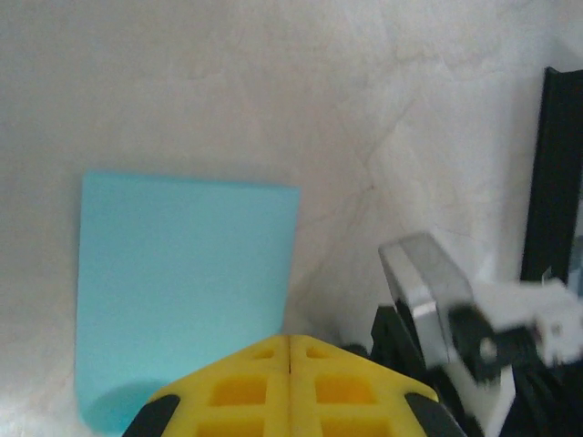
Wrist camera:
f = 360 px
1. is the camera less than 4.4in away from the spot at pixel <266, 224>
no
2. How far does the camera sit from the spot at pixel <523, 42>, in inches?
13.0
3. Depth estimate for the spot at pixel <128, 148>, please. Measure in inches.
5.3
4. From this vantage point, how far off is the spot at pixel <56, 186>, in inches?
4.8
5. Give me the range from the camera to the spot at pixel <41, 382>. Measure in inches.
5.0
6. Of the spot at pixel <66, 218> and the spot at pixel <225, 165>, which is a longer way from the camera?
spot at pixel <225, 165>
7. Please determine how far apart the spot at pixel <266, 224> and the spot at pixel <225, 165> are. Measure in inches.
1.4
